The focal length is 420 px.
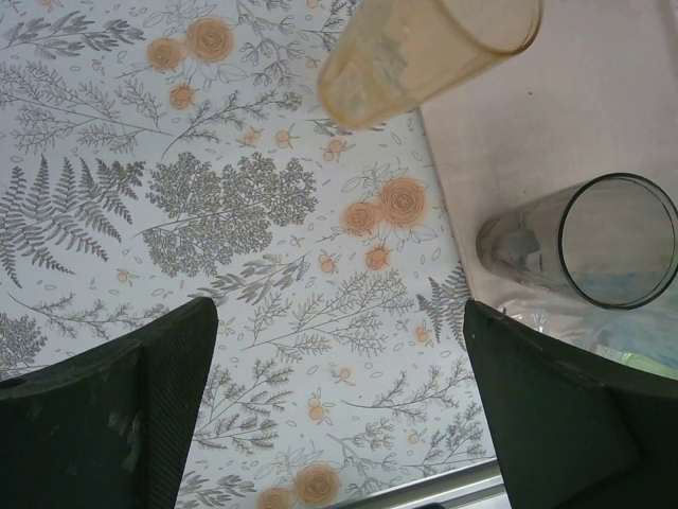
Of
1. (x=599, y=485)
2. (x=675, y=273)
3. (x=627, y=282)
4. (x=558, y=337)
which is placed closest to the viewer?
(x=599, y=485)

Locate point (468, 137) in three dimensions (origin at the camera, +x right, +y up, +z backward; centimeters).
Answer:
(12.3, 10.9, -38.1)

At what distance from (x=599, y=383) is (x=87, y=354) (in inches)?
4.07

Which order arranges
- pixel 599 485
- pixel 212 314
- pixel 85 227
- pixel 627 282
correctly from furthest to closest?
pixel 85 227 > pixel 627 282 > pixel 212 314 > pixel 599 485

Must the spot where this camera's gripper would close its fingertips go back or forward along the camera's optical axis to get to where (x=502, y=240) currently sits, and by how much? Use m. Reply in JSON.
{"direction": "forward", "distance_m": 0.181}

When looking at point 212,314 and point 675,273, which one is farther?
point 675,273

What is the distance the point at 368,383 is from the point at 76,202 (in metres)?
0.298

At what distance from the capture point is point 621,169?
398 mm

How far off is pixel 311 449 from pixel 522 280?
233mm

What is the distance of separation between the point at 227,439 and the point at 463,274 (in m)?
0.259

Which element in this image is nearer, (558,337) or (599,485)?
(599,485)

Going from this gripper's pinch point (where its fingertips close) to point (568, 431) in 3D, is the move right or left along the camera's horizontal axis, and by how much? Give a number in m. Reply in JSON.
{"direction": "right", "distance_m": 0.045}

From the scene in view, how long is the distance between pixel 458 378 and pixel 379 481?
0.392ft

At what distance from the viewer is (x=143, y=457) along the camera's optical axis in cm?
9.4

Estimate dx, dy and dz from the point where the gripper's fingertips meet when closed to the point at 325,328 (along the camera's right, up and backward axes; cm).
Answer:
(-0.9, -4.6, -22.2)

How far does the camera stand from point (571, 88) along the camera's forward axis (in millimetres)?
392

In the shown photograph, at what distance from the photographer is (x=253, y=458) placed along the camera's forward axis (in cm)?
36.6

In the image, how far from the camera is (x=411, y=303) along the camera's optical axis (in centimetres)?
38.0

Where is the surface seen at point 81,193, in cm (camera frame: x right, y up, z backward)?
(-21.5, 5.2, -34.9)

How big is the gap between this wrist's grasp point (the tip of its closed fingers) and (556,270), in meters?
0.168

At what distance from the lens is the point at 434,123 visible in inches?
14.87

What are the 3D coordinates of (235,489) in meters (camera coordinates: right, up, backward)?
(-0.088, -0.207, -0.365)

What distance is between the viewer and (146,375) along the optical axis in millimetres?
95

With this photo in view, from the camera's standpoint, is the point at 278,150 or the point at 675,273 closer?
the point at 675,273

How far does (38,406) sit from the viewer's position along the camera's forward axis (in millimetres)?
61

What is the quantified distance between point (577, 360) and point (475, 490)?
0.369 metres

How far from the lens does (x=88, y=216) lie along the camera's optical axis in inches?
13.77
